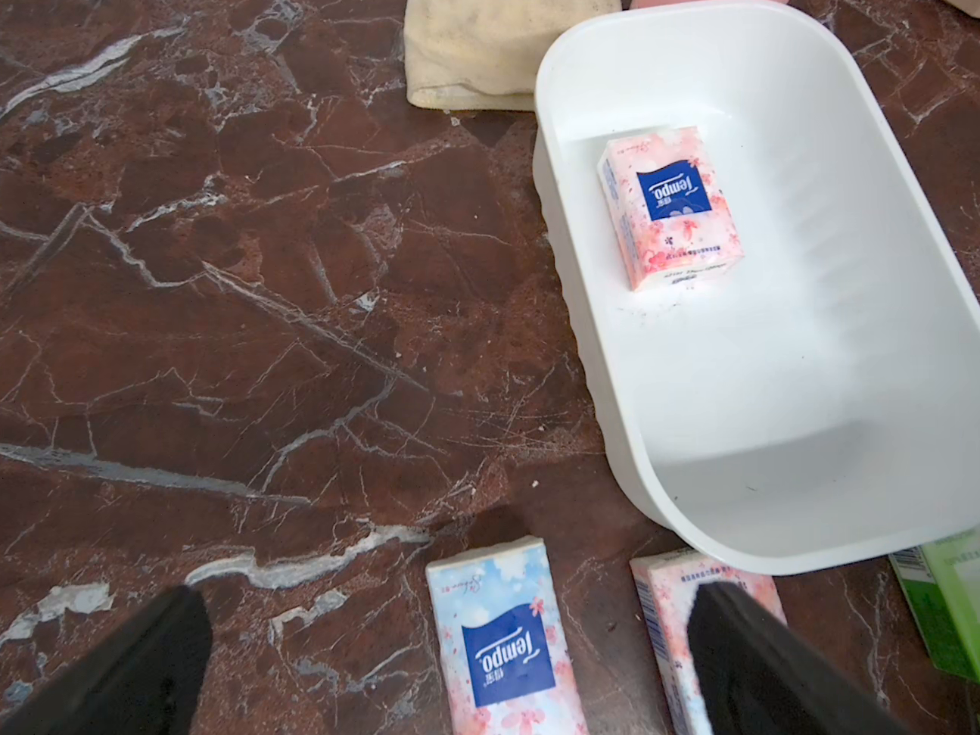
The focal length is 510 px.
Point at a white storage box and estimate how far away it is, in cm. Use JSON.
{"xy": [785, 422], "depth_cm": 26.1}
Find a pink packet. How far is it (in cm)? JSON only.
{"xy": [502, 656], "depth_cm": 20.2}
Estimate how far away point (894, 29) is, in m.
0.347
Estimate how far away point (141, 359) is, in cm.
26.1
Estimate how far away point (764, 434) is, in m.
0.259
